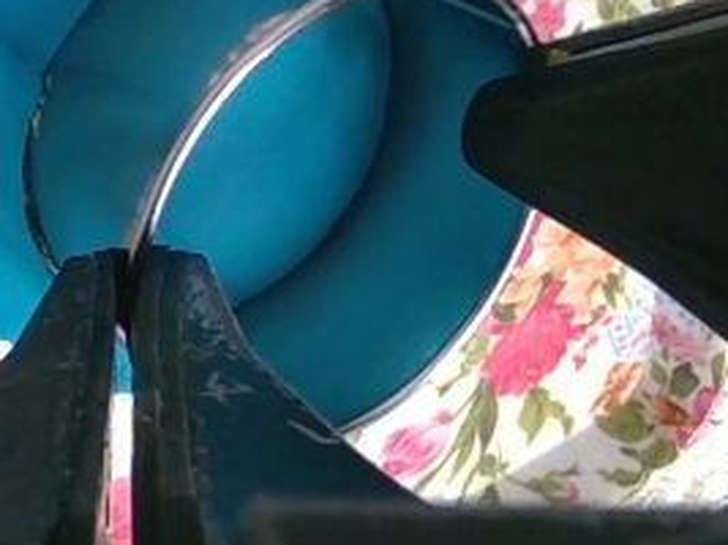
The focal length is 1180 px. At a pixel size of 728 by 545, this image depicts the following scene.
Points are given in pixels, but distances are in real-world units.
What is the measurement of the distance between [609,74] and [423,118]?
34 millimetres

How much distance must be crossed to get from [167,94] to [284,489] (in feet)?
0.239

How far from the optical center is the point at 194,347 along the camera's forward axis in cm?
10.5

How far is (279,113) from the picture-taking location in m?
0.168

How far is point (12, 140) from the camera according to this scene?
149mm

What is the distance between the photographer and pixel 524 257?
24.4 cm

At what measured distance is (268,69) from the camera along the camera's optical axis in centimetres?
16.4

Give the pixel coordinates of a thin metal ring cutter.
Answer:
(279,14)

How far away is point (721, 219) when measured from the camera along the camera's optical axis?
15.3 cm

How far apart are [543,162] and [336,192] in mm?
35

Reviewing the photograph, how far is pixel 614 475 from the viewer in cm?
30.1

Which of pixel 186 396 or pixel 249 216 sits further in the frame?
pixel 249 216

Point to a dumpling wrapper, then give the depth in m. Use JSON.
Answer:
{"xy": [252, 151], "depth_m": 0.169}

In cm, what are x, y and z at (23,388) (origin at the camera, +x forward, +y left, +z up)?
(9.3, 2.8, -0.9)

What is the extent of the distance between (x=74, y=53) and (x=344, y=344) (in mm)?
62

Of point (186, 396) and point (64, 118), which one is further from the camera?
point (64, 118)

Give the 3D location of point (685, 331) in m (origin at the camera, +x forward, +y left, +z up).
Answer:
(0.292, -0.073, -0.012)

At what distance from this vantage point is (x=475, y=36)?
0.540 feet
